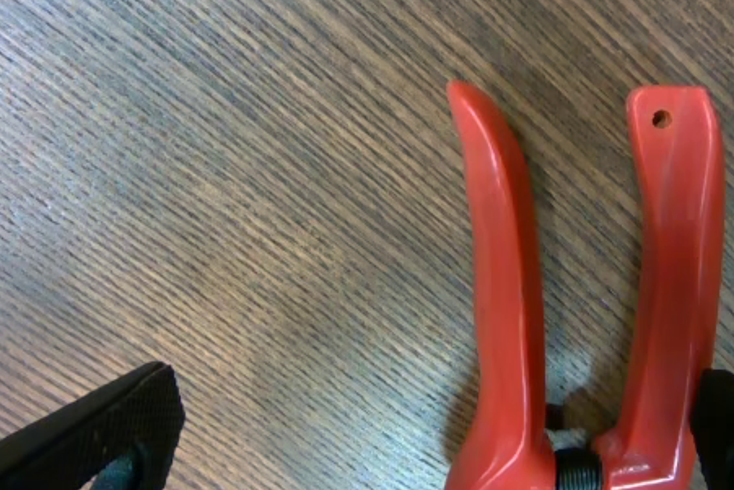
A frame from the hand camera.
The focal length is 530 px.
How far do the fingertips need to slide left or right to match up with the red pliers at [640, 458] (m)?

Right 0.042 m

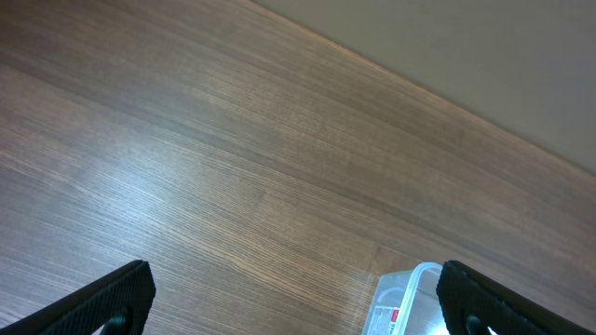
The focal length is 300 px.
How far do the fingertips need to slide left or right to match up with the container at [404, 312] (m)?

Right 0.099 m

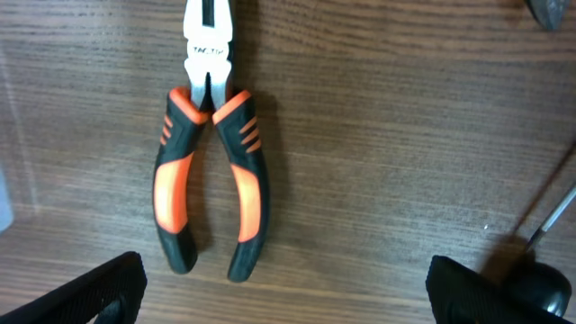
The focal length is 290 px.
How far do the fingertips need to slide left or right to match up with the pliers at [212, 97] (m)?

Left 0.029 m

